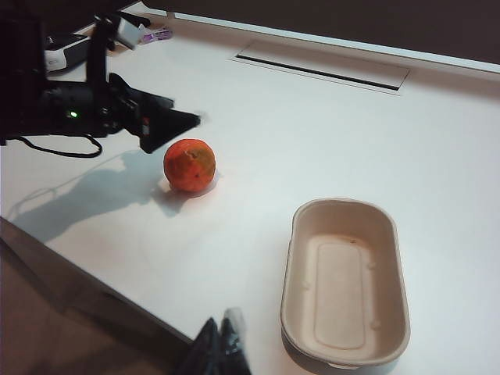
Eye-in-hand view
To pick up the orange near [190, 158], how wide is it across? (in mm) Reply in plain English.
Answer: The span of the orange near [190, 158] from edge to edge is 71mm.
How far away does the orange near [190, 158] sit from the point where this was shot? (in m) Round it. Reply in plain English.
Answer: In camera coordinates, the orange near [190, 158] has a depth of 0.48m.
